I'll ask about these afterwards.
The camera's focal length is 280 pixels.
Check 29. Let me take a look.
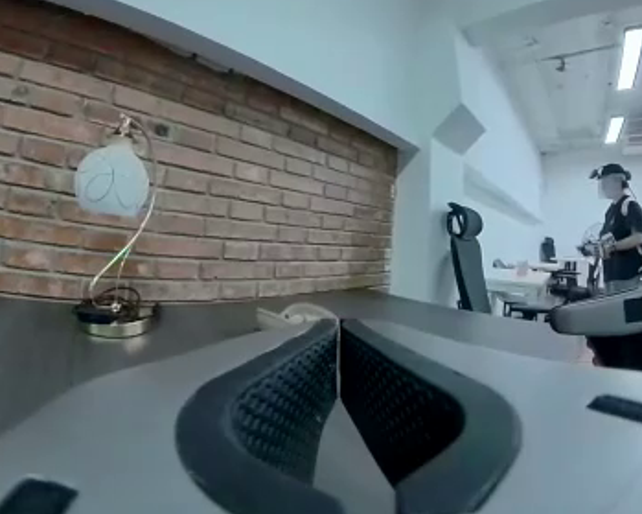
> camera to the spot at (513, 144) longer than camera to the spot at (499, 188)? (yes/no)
yes
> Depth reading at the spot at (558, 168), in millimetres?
4392 millimetres
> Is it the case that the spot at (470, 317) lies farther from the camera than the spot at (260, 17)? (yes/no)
yes
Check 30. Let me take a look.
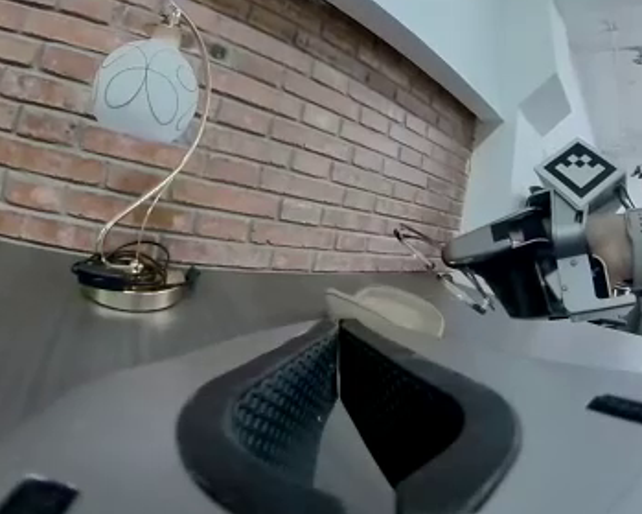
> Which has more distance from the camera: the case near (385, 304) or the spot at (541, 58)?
the spot at (541, 58)
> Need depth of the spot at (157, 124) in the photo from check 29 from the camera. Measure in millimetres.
605 millimetres
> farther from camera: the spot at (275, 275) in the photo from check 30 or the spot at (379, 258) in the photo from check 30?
the spot at (379, 258) in the photo from check 30
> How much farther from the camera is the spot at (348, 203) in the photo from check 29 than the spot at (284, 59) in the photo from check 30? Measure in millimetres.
594 millimetres
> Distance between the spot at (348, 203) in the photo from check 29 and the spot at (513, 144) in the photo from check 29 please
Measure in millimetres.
3097 millimetres
